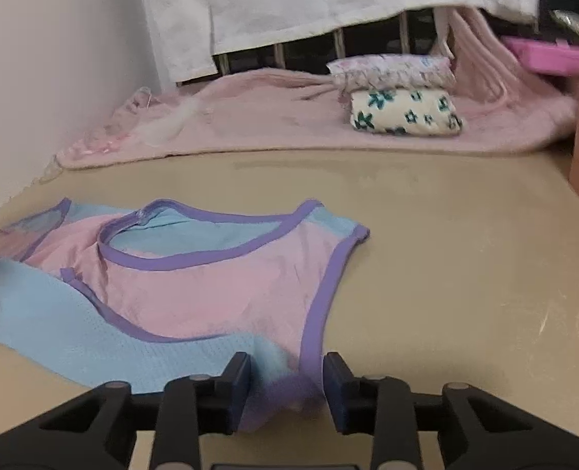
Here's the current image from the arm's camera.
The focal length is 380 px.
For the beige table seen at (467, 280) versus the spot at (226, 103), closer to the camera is the beige table seen at (467, 280).
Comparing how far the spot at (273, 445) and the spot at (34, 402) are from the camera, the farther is the spot at (34, 402).
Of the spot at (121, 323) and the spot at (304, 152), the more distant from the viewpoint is the spot at (304, 152).
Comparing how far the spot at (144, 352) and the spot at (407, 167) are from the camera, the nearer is the spot at (144, 352).
